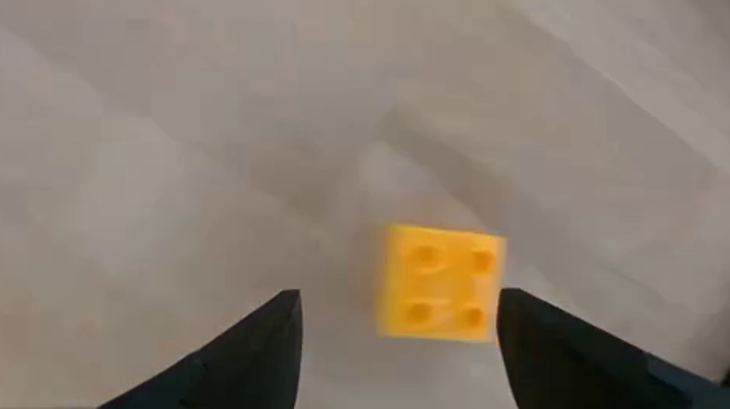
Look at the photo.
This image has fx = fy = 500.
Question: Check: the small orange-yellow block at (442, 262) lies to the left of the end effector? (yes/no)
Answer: No

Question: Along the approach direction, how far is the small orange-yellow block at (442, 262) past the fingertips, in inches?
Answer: 1.1

